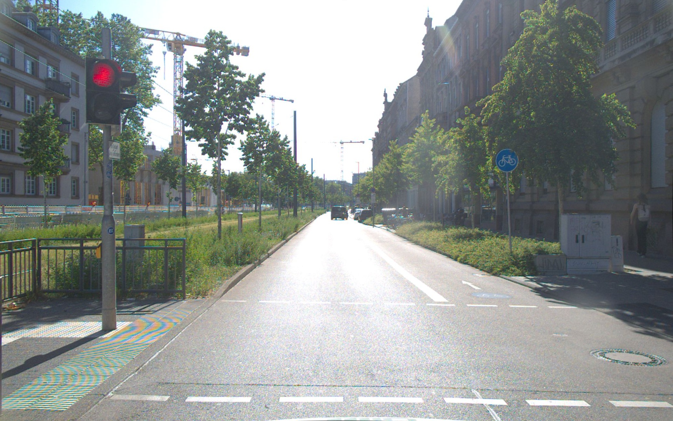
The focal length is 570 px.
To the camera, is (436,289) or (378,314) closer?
(378,314)

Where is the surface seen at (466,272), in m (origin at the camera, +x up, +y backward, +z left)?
(-1.64, -14.84, -3.26)

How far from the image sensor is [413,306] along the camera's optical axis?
924 cm

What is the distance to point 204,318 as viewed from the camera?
7936mm

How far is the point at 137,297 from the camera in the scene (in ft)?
31.3

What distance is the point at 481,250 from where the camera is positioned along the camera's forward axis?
17288 mm

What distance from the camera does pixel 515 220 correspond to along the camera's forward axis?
3300 centimetres

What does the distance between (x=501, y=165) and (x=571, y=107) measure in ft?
7.90

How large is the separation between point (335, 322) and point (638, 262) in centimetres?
1187

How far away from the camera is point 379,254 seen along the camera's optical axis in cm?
1986

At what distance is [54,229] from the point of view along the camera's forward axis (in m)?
28.4

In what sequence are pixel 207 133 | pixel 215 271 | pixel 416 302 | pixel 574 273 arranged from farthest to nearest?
pixel 207 133, pixel 574 273, pixel 215 271, pixel 416 302

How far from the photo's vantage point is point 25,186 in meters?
45.7

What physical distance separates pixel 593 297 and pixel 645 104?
38.7 feet

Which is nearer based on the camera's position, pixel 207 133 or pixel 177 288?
pixel 177 288

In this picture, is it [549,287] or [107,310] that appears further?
[549,287]

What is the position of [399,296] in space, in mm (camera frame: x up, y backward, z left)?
(-1530, -10113, -1033)

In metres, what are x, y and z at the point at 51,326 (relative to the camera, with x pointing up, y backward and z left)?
(-1.46, -7.27, 3.74)

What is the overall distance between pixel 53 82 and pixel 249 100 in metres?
39.8

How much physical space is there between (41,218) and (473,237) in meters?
20.2

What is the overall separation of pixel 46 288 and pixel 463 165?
64.6 feet

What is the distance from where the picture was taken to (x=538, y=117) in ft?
47.8

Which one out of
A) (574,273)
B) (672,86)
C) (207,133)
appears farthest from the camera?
(672,86)
